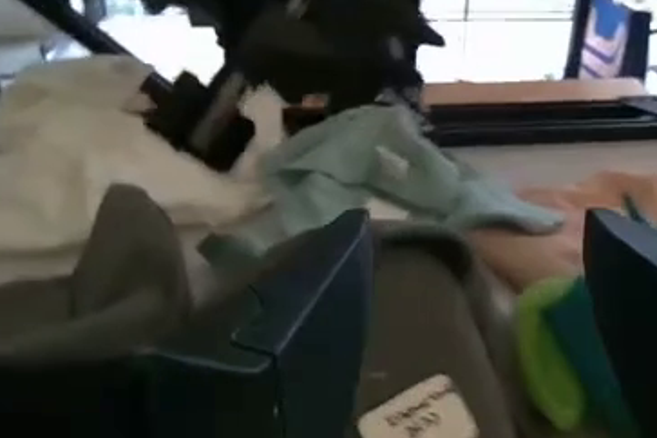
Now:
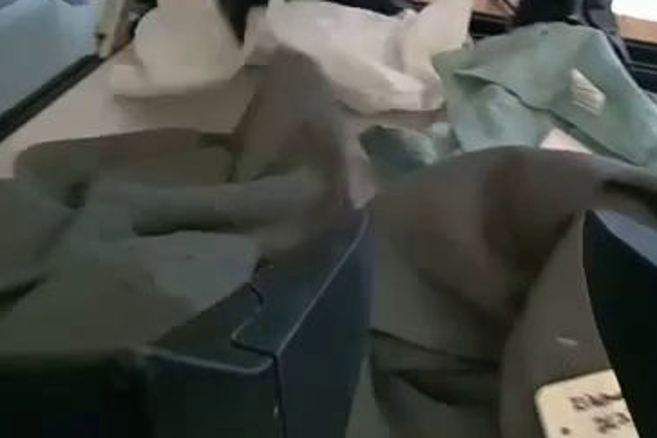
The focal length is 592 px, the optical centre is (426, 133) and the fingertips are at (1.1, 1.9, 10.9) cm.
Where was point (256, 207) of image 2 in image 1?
[103, 333]
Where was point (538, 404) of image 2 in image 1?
[361, 429]
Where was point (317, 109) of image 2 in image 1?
[151, 232]
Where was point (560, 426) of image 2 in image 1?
out of view
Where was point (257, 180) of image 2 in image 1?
[101, 310]
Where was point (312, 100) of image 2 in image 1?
[145, 224]
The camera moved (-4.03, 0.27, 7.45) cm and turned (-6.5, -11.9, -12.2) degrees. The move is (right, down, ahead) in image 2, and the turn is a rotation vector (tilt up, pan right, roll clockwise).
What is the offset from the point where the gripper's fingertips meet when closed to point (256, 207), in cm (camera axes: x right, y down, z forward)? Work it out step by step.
In image 1: (103, 333)
Lens distortion: small, but the shift is too small to rely on once the turn is undone
Estimated depth ≈ 28.9 cm
Right of the camera = (x - centre x) × depth / focal length = (256 - 426) × 28.9 / 592 = -8.3 cm
Down from the camera = (y - centre y) × depth / focal length = (207 - 133) × 28.9 / 592 = 3.6 cm
From the fingertips = (right, down, depth) - fingertips = (-8.3, 3.6, 28.9) - (1.1, 1.9, 10.9) = (-9.4, 1.7, 18.0) cm
If I closed now, would that point be between the fingertips? no
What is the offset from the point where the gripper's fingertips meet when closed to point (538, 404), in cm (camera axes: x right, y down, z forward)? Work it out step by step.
In image 1: (361, 429)
Lens distortion: small
Without the rotation = (361, 429) rotated by (6.5, 11.9, 12.2) degrees = (433, 341)
Disparity in x = 433 - 538 = -105 px
Pixels from centre = 433 - 426 = 7 px
Depth = (focal length × move right - pixels from centre × move ahead) / disparity = (592 × (-4.03) - 7 × 7.45) / (-105) = (-2385.76 - 52.15) / (-105) = -2437.91 / (-105) = 23.2 cm
Right of the camera = (x - centre x) × depth / focal length = (538 - 426) × 23.2 / 592 = 4.4 cm
Down from the camera = (y - centre y) × depth / focal length = (404 - 133) × 23.2 / 592 = 10.6 cm
From the fingertips = (right, down, depth) - fingertips = (4.4, 10.6, 23.2) - (1.1, 1.9, 10.9) = (3.3, 8.7, 12.3) cm
If I closed now, would that point be between the fingertips? no
